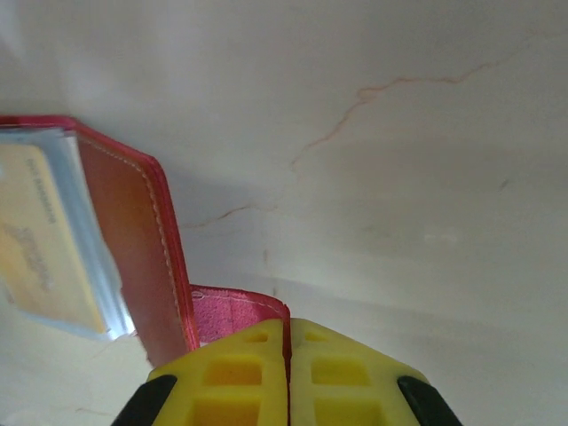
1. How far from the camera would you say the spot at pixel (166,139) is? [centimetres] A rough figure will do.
Maybe 11 centimetres.
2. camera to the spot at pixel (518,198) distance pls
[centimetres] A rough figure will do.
About 9 centimetres.
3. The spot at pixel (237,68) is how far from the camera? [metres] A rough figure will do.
Depth: 0.10 metres.
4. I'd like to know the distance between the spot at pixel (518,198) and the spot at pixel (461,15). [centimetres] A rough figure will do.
Roughly 5 centimetres in a straight line.
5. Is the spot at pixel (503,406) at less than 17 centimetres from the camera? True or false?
true
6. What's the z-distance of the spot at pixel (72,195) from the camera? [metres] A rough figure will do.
0.12 metres or so.
